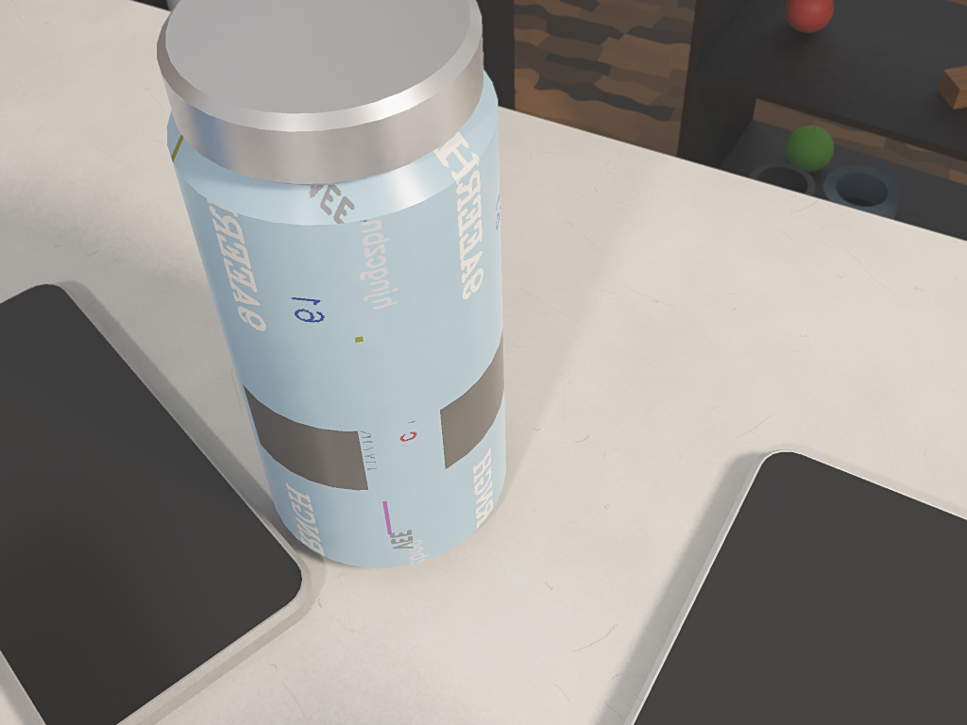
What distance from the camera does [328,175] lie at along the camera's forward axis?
192mm

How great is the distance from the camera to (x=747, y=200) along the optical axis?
37.6 cm

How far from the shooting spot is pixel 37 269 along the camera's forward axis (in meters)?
0.365

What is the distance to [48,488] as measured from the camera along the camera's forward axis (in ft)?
0.981

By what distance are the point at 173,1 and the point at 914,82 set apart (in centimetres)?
102.5

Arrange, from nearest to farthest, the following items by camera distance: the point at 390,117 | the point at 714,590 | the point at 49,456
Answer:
1. the point at 390,117
2. the point at 714,590
3. the point at 49,456

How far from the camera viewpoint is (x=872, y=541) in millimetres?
282

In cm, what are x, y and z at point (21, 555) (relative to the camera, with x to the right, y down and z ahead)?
(-11.5, 4.8, 28.6)

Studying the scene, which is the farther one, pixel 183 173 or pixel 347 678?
pixel 347 678

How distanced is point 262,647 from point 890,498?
160mm

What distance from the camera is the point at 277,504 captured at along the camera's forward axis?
0.947 feet

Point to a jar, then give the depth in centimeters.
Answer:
(351, 256), 20.3 centimeters

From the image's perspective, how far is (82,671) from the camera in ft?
0.870

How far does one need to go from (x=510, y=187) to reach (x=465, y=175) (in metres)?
0.181

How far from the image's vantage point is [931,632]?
0.266 meters

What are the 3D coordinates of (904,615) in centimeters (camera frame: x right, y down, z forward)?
(9.8, 5.9, 26.9)

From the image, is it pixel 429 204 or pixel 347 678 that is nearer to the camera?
pixel 429 204

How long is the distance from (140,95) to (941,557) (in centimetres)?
31.3
